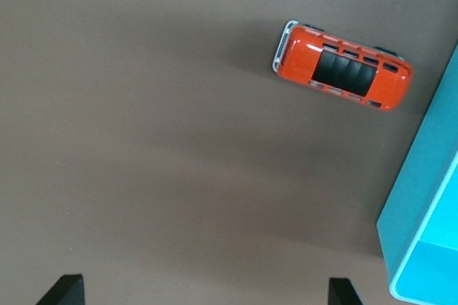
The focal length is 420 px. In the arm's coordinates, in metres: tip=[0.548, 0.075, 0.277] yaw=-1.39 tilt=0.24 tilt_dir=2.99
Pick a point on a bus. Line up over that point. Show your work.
Bus: at (342, 70)
Spot straight below the gripper: (245, 102)
Gap right in the image ≈ 0.086 m
Gap up in the image ≈ 0.045 m
Image right, in the arm's axes = (cos(yaw), sin(yaw)) = (cos(-1.39), sin(-1.39)) = (0.180, -0.984)
Image up, in the arm's axes = (-sin(yaw), cos(yaw)) = (0.984, 0.180)
Move = gap right × image right + gap up × image up = 0.086 × (0.180, -0.984) + 0.045 × (0.984, 0.180) = (0.060, -0.077) m
Target = tip + move = (0.548, 0.075) + (0.060, -0.077) = (0.608, -0.002) m
Distance to move = √(0.060² + (-0.077)²) = 0.098 m
Lined up before the move (within 0.02 m)? 0.098 ≥ 0.02, so no
